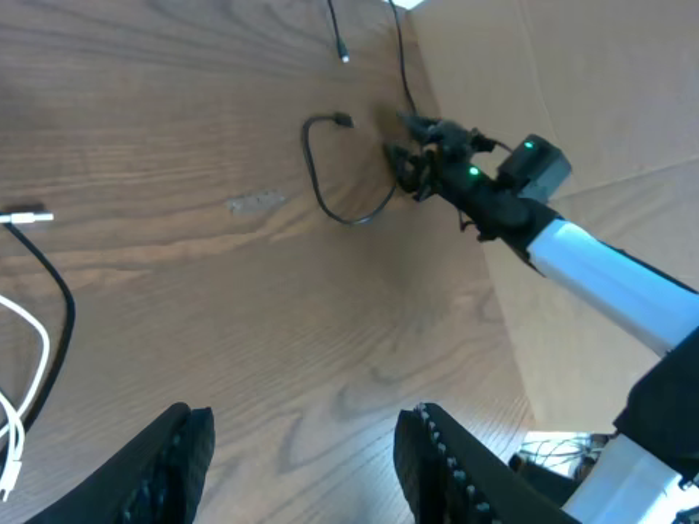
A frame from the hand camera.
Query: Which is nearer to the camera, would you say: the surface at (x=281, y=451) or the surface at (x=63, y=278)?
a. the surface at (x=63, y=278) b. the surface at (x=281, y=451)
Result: a
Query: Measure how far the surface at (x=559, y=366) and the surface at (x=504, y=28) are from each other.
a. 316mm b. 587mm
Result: b
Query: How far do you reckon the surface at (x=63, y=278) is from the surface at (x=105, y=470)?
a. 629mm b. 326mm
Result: b
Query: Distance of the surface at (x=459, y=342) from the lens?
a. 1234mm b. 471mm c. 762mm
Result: c
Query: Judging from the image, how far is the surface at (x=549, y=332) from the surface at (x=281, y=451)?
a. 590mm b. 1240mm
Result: a
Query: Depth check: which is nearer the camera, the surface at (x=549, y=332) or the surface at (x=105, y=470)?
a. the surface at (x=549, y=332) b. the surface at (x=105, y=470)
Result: b
